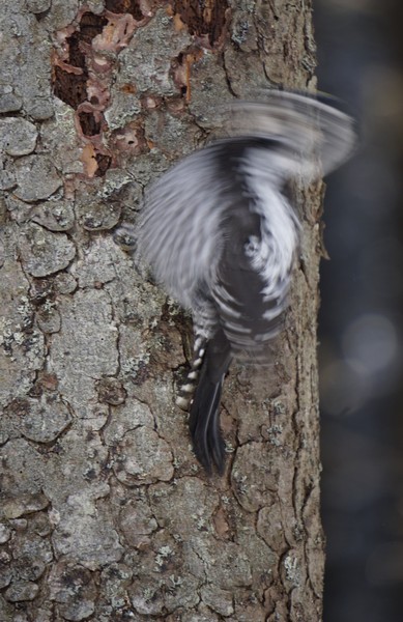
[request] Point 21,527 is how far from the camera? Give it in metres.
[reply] About 0.594 metres from the camera.
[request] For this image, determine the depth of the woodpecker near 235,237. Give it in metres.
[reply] I'd say 0.612 metres.
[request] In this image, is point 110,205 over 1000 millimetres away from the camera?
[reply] No
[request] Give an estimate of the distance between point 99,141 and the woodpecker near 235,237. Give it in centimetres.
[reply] Close to 8.8 centimetres.
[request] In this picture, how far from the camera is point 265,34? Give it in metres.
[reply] It's 0.624 metres away.
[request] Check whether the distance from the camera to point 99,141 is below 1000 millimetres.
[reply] Yes
